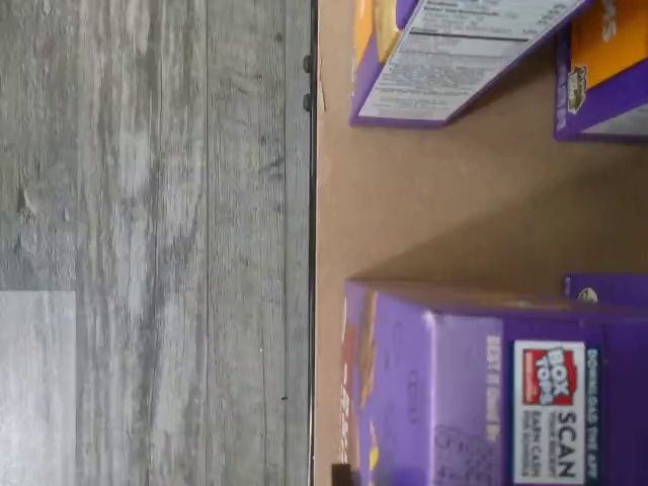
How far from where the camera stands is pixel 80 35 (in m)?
0.363

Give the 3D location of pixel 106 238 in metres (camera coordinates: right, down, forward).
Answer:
(-0.134, -0.009, 0.363)

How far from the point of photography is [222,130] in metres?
0.370

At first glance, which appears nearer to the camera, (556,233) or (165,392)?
(556,233)

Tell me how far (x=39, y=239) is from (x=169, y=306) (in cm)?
8.4

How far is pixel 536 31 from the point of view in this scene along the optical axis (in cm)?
17.7

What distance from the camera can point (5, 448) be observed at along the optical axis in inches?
14.09

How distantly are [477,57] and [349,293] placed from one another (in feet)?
0.390

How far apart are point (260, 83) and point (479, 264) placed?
0.564 feet

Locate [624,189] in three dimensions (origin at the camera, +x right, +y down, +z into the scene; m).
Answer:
(0.151, -0.033, 0.318)

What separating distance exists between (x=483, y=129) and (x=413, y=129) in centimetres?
3.6

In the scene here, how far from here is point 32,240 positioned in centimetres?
36.0

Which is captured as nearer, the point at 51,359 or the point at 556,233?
the point at 556,233

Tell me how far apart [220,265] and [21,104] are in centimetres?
14.8

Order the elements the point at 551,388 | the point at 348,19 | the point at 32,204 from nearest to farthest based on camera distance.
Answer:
the point at 551,388
the point at 348,19
the point at 32,204

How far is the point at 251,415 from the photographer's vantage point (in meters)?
0.371

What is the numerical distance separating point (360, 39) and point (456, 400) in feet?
0.619

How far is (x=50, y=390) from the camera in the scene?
36.0 centimetres

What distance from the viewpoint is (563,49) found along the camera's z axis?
30.2 centimetres

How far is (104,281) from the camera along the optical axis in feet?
1.191

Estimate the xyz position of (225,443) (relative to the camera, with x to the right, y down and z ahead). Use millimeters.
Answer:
(-65, 114, 369)

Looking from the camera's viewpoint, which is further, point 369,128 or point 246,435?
point 246,435

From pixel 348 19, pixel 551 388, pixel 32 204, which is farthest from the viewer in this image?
pixel 32 204
